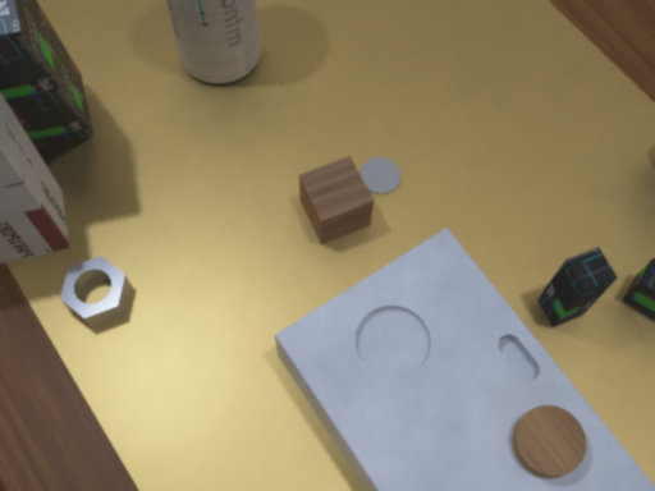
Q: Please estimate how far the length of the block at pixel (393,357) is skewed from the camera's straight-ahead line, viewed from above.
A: 35°
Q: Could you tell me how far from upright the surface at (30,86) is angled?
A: 15°
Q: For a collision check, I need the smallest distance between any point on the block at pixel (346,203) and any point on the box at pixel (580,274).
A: 10.5 centimetres
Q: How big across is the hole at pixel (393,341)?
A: 3.8 centimetres
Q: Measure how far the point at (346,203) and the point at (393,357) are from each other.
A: 9.2 centimetres
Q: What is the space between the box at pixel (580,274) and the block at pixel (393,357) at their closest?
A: 2.7 centimetres
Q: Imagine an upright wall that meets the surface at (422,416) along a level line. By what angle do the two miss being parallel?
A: 90°
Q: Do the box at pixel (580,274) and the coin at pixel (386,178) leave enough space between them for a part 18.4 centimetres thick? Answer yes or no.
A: no
